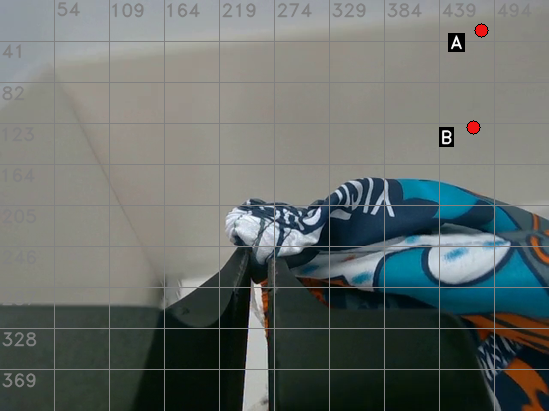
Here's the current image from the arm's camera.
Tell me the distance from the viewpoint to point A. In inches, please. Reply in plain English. 19.8 inches from the camera.
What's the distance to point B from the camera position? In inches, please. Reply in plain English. Point B sits about 24.7 inches away.
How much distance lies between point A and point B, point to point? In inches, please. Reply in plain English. roughly 7.1 inches
